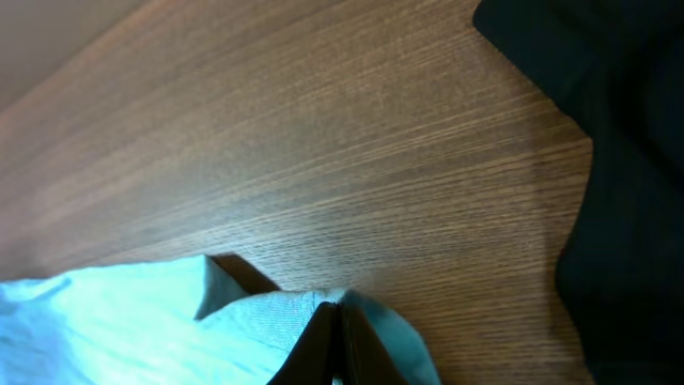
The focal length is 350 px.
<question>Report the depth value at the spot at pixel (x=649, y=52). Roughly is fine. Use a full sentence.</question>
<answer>The spot at pixel (x=649, y=52) is at a depth of 13 cm.</answer>
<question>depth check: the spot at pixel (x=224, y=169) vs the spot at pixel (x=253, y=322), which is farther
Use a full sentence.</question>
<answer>Of the spot at pixel (x=224, y=169) and the spot at pixel (x=253, y=322), the more distant from the viewpoint is the spot at pixel (x=224, y=169).</answer>
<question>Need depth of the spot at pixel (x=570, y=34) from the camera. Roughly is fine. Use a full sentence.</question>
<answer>The camera is separated from the spot at pixel (x=570, y=34) by 14 cm.</answer>
